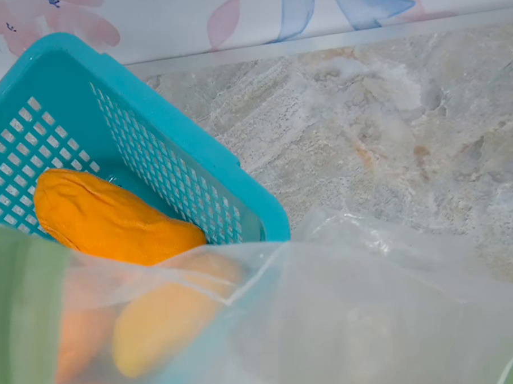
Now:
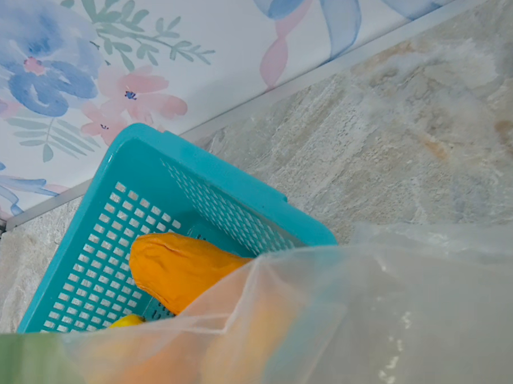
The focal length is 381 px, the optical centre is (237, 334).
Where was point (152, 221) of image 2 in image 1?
[67, 155]
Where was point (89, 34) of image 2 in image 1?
out of view
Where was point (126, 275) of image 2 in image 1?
[27, 211]
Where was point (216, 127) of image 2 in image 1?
[151, 72]
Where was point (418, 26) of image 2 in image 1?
[362, 37]
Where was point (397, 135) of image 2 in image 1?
[333, 133]
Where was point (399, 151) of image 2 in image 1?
[333, 149]
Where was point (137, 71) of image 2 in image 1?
out of view
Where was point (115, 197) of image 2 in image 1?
[25, 114]
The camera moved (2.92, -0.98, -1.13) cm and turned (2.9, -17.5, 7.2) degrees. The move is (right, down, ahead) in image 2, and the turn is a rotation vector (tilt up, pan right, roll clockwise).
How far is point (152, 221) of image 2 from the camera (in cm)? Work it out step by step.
Same point in image 1: (67, 155)
Lens distortion: small, but non-square pixels can throw off triangulation
Depth: about 39.3 cm
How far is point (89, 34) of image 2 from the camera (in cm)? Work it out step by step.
Same point in image 1: out of view, so can't triangulate
Depth: about 36.7 cm
